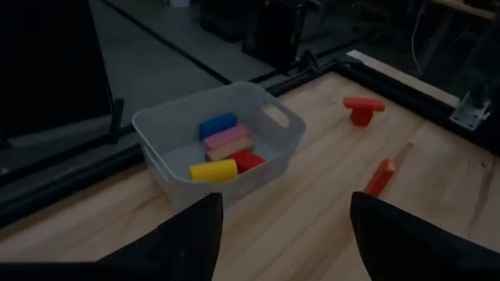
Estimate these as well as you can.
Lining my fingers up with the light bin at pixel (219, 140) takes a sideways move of 3 in to the left.
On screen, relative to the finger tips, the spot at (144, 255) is lower.
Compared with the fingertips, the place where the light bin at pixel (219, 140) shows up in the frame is higher.
